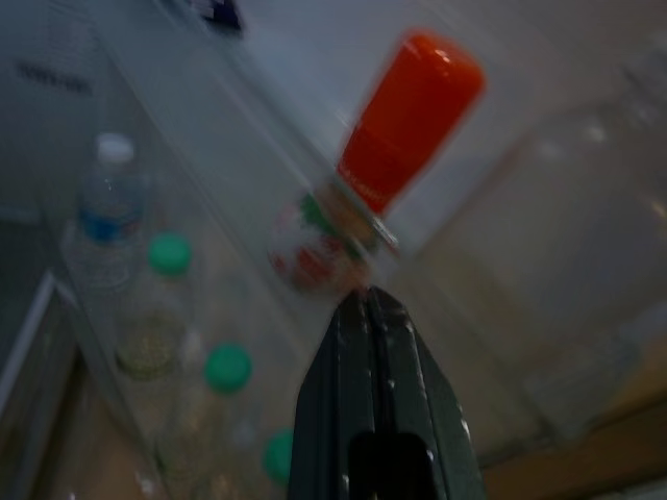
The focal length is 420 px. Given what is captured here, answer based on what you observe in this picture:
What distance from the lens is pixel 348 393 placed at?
7.3 cm

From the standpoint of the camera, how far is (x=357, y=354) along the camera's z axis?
0.251ft

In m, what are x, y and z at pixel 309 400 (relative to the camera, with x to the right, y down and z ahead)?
(-0.004, 0.027, 0.075)

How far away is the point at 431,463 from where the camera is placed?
6.6 cm

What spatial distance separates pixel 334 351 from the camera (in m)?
0.073

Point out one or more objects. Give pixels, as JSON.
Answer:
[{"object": "orange-capped bottle", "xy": [406, 104]}]

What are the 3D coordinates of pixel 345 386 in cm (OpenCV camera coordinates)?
(0.2, 2.4, 7.4)

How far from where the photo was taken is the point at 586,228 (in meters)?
0.140

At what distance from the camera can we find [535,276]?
5.87 inches

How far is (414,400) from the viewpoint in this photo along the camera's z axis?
7.6 centimetres

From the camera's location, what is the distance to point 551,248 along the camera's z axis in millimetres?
146
